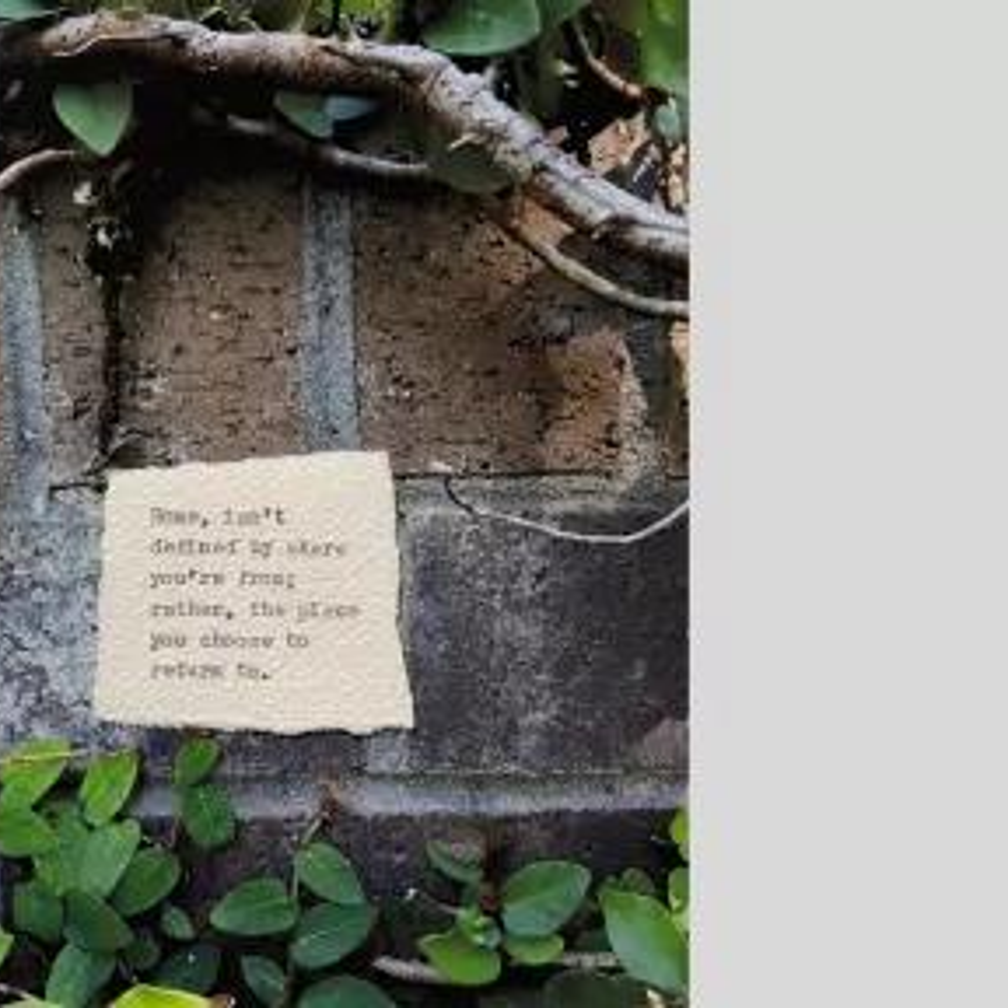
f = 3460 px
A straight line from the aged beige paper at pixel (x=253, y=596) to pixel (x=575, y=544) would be 3 inches long.
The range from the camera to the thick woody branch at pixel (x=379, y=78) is 28 inches.
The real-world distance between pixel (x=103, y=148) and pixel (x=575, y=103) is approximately 4 inches.
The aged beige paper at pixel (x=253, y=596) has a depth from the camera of 28 inches.
